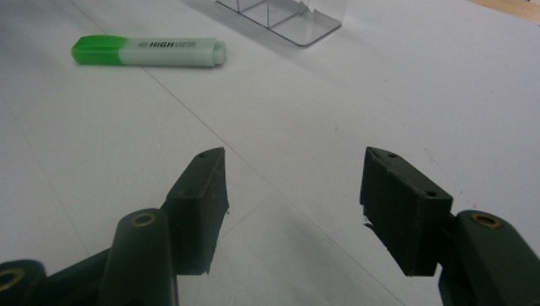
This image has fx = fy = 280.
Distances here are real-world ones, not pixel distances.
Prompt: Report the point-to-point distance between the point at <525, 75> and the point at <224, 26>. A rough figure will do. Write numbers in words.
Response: twenty-five centimetres

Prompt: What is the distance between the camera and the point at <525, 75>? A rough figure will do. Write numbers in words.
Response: twenty-one centimetres

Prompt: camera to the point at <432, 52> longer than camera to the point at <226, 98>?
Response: yep

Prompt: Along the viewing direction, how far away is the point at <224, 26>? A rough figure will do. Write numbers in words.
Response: twenty-six centimetres

